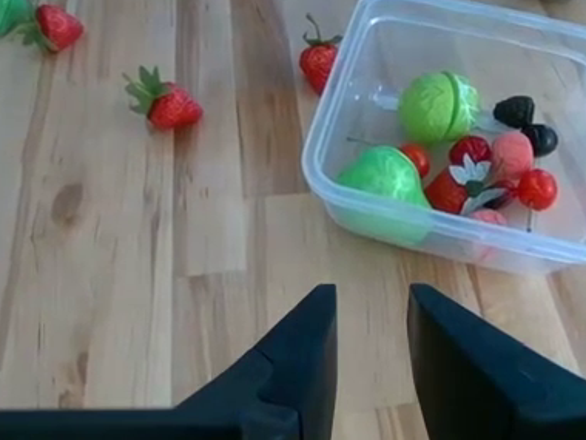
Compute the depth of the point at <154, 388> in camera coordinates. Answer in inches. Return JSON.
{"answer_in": 10.3}

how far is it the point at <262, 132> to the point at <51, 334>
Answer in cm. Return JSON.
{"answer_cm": 17.5}

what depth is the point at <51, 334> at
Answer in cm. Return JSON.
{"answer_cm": 27.6}

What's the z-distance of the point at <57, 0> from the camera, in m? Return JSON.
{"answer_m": 0.402}

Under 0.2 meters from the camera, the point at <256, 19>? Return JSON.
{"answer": false}

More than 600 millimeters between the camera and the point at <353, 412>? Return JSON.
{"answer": false}

